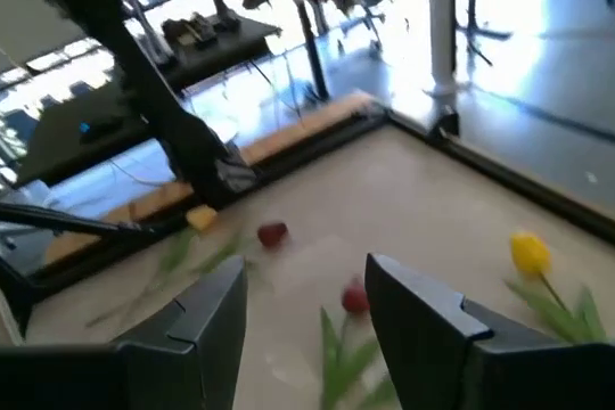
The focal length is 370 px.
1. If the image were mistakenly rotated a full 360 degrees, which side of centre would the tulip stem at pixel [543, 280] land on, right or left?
right
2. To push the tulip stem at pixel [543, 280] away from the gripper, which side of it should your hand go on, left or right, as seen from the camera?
left
